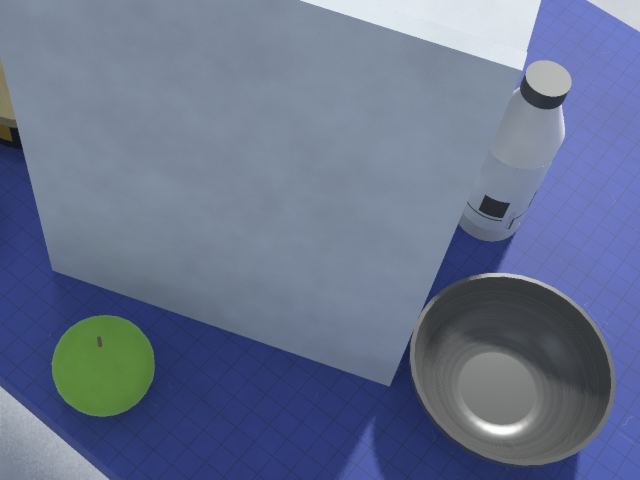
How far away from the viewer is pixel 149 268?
65.3 cm

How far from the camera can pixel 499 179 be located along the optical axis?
0.691 meters

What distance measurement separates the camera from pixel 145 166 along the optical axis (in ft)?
1.820

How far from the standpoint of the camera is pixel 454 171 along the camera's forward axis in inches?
18.64

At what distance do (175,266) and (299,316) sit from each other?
0.086 m

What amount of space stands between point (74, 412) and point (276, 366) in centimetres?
13.7

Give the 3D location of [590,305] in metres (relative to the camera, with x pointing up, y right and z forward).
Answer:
(-0.048, 0.199, 0.735)

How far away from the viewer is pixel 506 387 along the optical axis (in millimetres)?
688

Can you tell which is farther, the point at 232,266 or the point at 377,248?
the point at 232,266

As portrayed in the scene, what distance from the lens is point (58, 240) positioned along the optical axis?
66.2 centimetres

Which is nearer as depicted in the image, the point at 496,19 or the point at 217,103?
the point at 496,19

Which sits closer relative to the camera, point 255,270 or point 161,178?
point 161,178

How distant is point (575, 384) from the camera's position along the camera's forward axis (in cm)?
68.3

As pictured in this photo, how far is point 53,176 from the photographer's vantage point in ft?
1.954

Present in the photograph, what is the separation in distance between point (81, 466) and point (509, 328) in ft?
2.894

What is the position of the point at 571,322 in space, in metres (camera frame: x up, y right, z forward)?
(-0.057, 0.174, 0.689)
